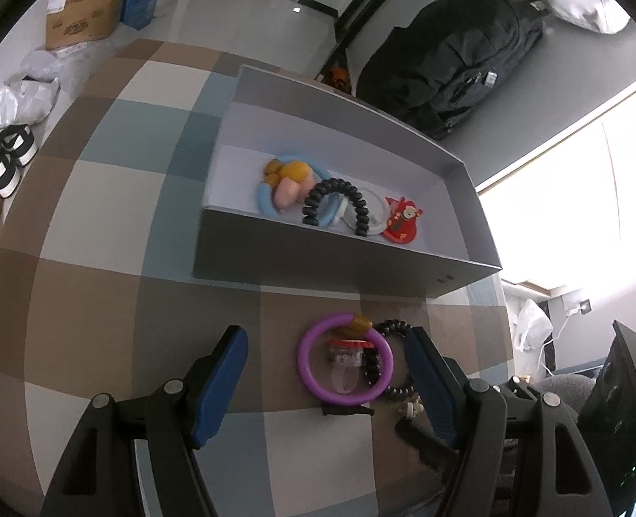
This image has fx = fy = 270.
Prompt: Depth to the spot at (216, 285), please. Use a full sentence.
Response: The camera sees the spot at (216, 285) at a depth of 130 mm.

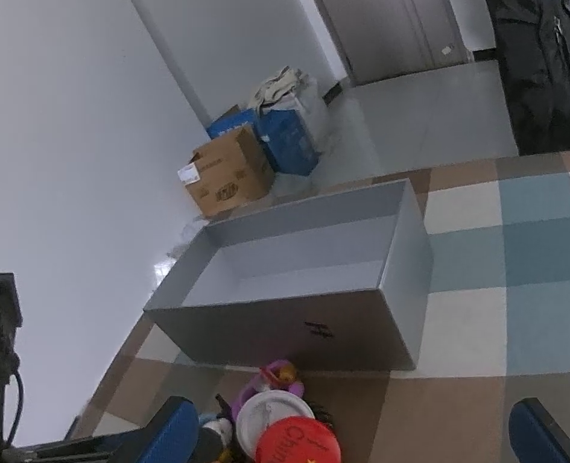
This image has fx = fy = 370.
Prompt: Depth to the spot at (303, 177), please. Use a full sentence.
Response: The camera sees the spot at (303, 177) at a depth of 1388 mm.

